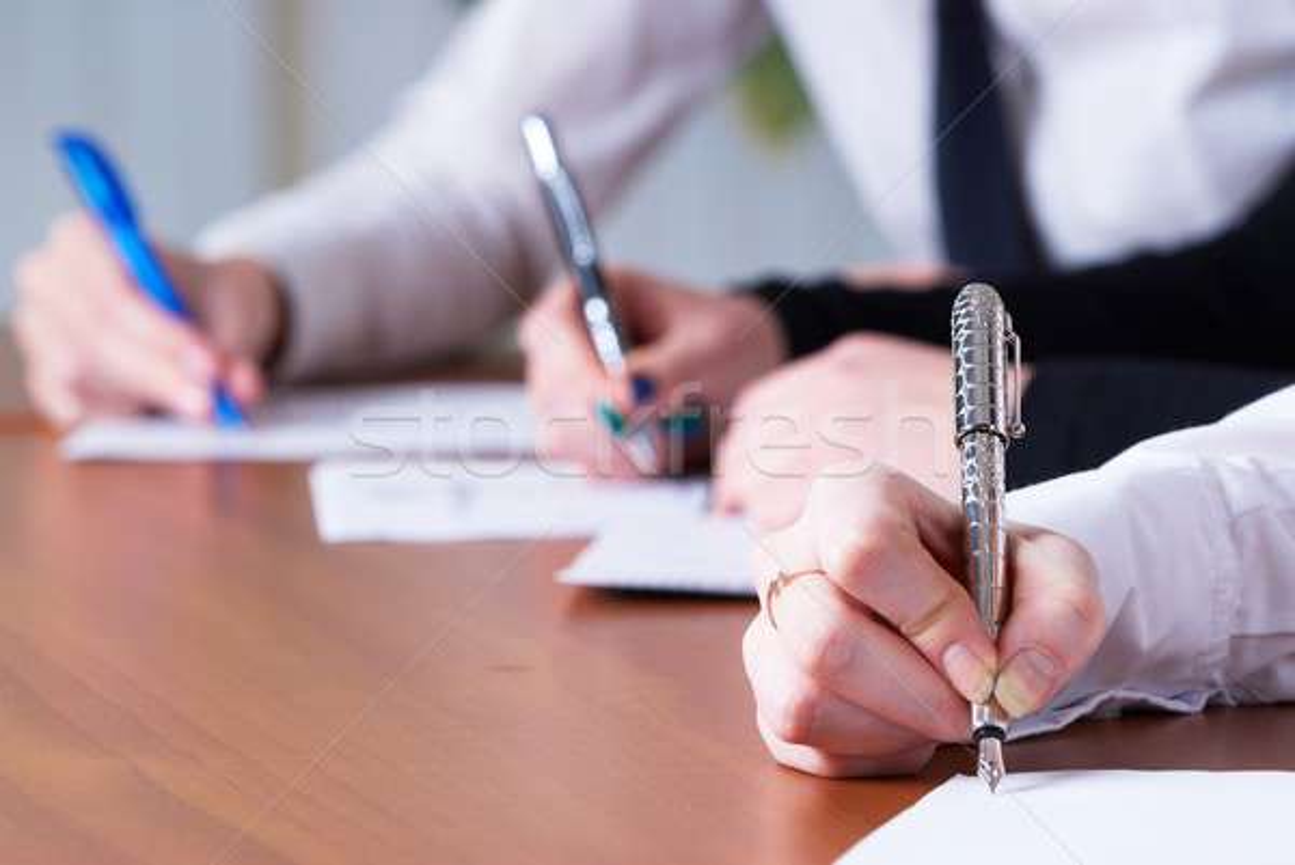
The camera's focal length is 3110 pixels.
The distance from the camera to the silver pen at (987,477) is 0.85 m.
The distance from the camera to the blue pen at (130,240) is 1.52 m.
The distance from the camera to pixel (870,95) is 1.68 m.
